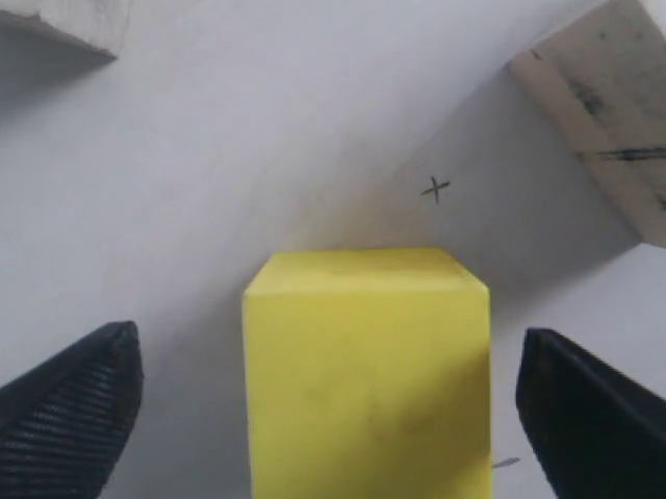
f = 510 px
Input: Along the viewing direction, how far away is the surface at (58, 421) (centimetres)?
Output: 8.6
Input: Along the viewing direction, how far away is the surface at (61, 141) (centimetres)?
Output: 18.0
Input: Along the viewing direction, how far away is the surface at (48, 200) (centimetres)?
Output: 18.2
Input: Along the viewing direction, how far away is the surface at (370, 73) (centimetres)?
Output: 17.6
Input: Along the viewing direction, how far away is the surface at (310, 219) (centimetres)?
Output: 18.1
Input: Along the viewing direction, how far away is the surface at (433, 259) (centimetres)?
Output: 16.0
